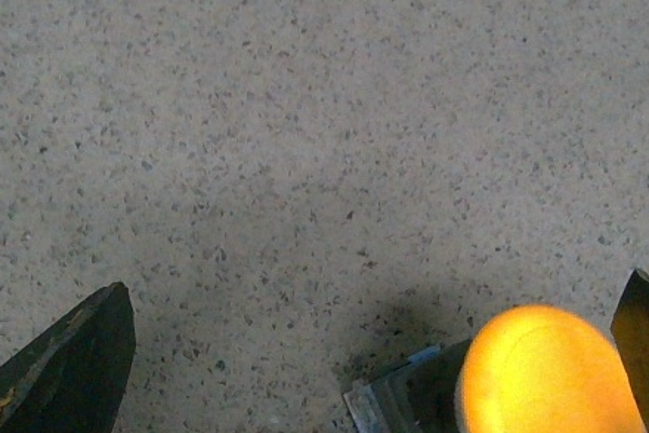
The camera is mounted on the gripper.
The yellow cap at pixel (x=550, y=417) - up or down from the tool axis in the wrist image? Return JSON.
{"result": "down"}

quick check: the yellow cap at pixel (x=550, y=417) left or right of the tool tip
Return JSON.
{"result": "right"}

